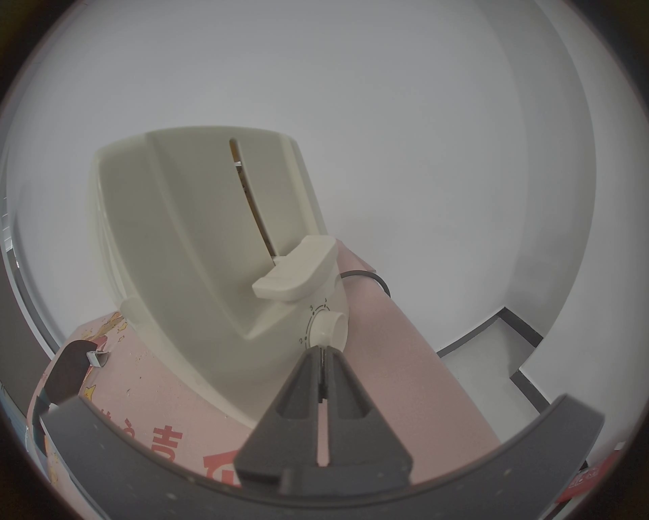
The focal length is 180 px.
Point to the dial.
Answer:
(326, 329)

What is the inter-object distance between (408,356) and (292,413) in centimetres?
10.1

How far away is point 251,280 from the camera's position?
76 millimetres

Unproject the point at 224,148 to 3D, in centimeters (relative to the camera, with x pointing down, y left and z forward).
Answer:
(-4.8, 4.3, 6.2)

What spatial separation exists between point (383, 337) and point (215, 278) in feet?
0.43

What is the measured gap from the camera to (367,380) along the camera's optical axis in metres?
0.10

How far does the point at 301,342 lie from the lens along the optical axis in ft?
0.30

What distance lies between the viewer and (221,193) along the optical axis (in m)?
0.06

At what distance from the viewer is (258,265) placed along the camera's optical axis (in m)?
0.08

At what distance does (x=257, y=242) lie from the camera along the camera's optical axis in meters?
0.08

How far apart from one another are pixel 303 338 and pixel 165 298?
70 mm

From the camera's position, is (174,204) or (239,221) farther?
(239,221)

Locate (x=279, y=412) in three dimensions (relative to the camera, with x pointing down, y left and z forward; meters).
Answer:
(0.053, 0.016, 0.048)

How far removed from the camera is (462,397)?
0.07 m

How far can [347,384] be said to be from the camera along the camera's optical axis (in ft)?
0.20

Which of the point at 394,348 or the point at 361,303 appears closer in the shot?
the point at 394,348

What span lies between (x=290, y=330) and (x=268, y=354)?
1.7 centimetres

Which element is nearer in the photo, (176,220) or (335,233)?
(176,220)

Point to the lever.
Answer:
(297, 269)
